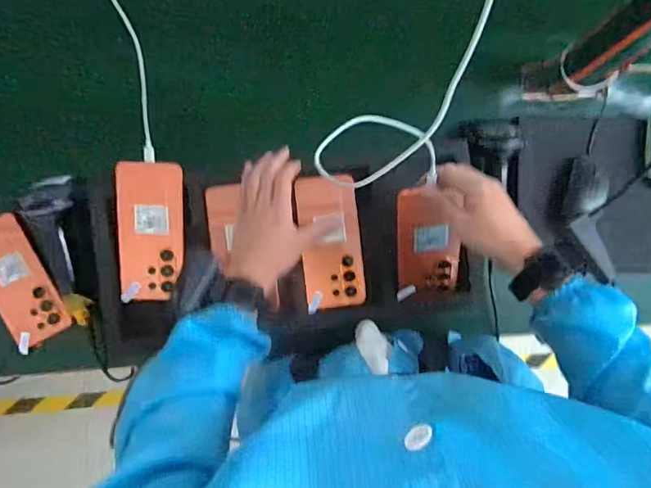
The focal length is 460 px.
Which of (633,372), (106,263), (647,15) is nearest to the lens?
(633,372)

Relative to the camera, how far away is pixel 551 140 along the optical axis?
653 millimetres

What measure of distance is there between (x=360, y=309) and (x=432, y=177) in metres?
0.210

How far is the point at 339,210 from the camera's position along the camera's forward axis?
607mm

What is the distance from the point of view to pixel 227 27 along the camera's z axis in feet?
1.730

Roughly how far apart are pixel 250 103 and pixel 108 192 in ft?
0.672

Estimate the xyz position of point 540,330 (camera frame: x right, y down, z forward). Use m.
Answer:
(0.210, 0.084, 0.438)

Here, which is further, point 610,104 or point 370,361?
point 610,104

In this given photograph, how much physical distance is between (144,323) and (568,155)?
61.9cm

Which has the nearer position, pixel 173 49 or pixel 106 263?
pixel 173 49

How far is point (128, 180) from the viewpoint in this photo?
572mm

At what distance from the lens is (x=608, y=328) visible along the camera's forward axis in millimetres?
387

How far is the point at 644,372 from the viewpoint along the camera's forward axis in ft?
1.191

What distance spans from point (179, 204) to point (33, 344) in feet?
0.915

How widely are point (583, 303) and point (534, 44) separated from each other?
0.393m

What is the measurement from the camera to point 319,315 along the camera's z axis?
602 mm

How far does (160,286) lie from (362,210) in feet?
0.899

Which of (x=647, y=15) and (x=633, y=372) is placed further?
(x=647, y=15)

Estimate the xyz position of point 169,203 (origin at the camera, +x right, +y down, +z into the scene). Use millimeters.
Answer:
(-192, -50, 582)

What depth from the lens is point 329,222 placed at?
0.606 m

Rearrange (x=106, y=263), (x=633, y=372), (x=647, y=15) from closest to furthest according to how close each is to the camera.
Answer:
(x=633, y=372) → (x=647, y=15) → (x=106, y=263)

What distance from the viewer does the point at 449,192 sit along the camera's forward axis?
0.475 metres

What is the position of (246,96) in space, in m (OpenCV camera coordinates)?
(-0.095, -0.181, 0.572)
